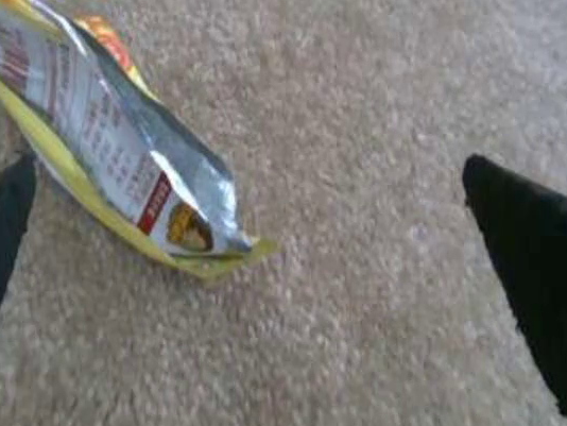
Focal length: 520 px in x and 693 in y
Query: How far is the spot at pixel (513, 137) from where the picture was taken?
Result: About 0.312 m.
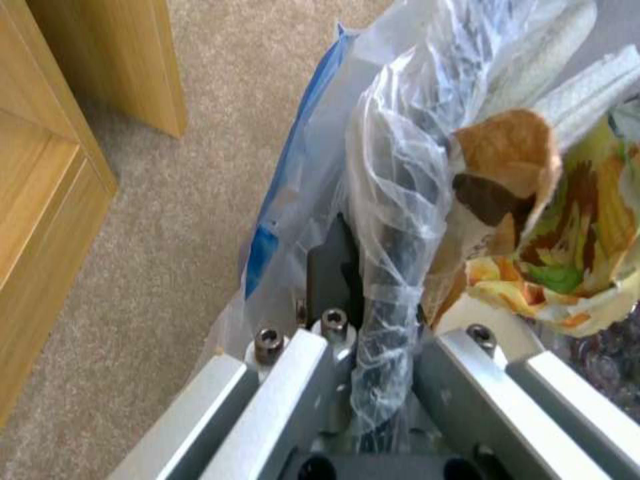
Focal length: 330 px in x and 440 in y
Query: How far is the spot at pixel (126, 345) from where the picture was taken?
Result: About 0.369 m.
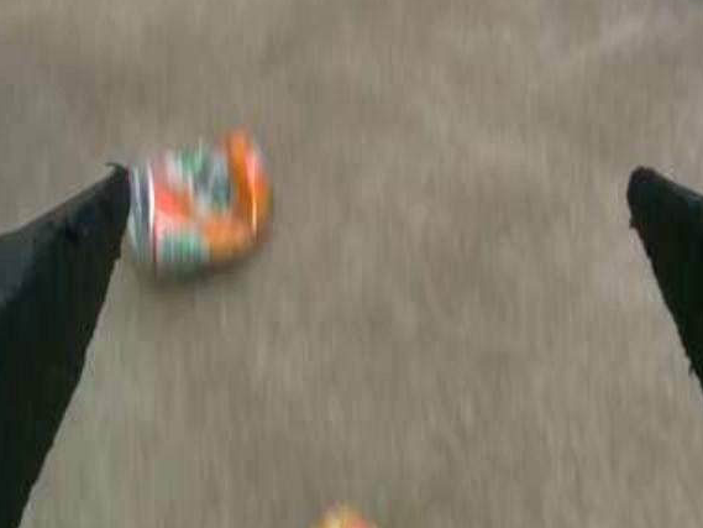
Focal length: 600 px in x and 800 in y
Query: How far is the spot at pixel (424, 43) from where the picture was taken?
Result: About 0.664 m.
